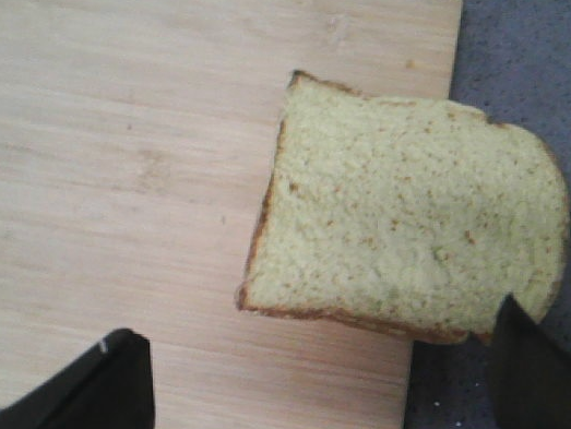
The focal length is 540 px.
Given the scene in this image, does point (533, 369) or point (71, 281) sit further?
point (71, 281)

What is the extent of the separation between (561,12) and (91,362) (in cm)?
30.9

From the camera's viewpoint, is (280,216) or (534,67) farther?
(534,67)

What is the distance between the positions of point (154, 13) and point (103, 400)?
0.797 ft

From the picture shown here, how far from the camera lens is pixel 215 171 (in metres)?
0.272

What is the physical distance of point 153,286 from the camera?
0.262 m

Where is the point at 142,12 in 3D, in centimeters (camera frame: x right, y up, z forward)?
(-7.5, 10.7, 29.0)

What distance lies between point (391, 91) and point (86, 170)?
0.160 metres

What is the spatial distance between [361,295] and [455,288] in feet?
0.138

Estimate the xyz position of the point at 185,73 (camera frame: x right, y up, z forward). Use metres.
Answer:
(-0.052, 0.073, 0.283)

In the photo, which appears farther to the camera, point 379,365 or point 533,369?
point 379,365

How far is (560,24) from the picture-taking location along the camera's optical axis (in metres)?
0.297

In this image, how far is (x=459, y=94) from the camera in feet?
0.960

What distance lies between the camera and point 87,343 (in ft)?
0.849

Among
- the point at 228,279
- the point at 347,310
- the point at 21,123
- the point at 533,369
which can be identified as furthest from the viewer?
the point at 21,123

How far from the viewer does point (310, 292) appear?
0.243m

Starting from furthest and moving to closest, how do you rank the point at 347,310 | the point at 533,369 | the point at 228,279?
the point at 228,279
the point at 347,310
the point at 533,369

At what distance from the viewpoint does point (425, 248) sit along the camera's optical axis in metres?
0.245

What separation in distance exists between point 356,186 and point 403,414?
0.107 metres

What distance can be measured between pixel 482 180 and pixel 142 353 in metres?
0.188

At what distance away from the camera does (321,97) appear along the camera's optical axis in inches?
10.42

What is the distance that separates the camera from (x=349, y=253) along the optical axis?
24.8 cm

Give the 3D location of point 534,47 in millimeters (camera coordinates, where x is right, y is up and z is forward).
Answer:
(138, 92, 295)
